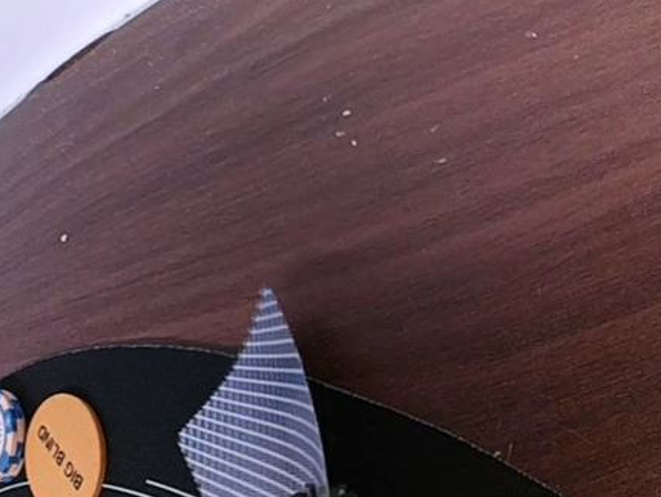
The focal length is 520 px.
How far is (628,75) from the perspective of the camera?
13.5 centimetres

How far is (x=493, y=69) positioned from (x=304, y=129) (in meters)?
0.068

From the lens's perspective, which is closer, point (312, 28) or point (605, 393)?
point (605, 393)

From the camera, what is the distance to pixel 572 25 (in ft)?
0.489

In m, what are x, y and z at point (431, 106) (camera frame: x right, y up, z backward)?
(0.033, 0.045, -0.161)

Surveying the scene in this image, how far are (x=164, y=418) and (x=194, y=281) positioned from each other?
0.158 feet

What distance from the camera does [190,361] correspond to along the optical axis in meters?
0.162

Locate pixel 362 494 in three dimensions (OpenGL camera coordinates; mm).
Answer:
(9, -64, -125)

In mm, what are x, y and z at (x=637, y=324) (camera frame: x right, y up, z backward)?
(76, -19, -114)

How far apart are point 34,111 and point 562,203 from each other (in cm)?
30.2

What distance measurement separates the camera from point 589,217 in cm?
12.8

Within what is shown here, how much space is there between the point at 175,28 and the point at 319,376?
0.639ft

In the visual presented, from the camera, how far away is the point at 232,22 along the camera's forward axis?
0.731ft

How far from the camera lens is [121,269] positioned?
0.195 m

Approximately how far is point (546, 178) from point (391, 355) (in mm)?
65

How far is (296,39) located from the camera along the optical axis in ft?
0.654

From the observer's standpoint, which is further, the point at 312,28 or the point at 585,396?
the point at 312,28

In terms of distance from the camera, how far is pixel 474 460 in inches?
4.60

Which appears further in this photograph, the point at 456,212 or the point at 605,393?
the point at 456,212

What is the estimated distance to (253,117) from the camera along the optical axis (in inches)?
7.60

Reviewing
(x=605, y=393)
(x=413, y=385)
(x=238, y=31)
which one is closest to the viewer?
(x=605, y=393)

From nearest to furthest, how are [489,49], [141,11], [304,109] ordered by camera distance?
[489,49], [304,109], [141,11]

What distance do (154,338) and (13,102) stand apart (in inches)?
9.83
